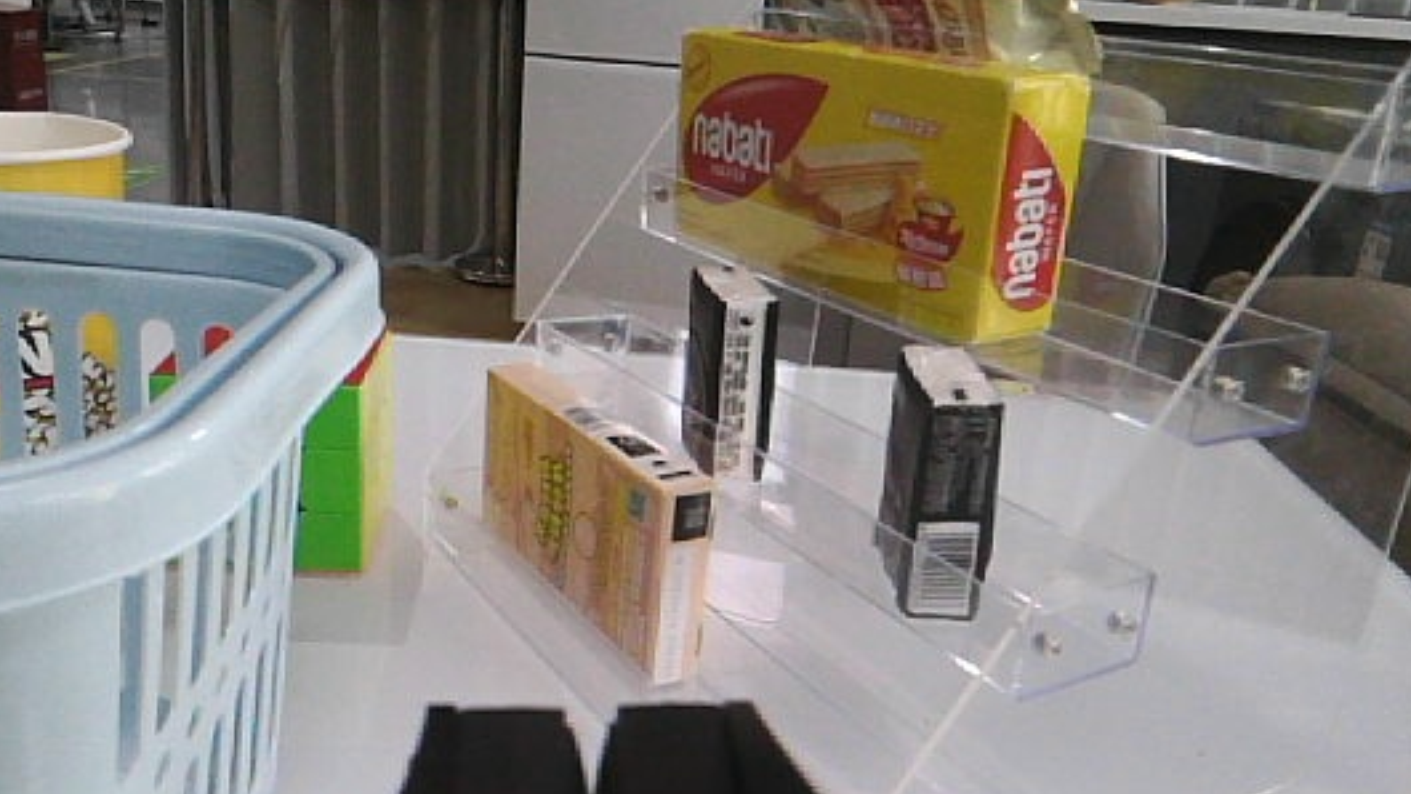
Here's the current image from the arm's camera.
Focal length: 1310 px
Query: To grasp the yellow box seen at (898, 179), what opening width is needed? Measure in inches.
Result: 3.5 inches or so.
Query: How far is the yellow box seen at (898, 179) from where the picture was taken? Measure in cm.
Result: 47.4 centimeters.
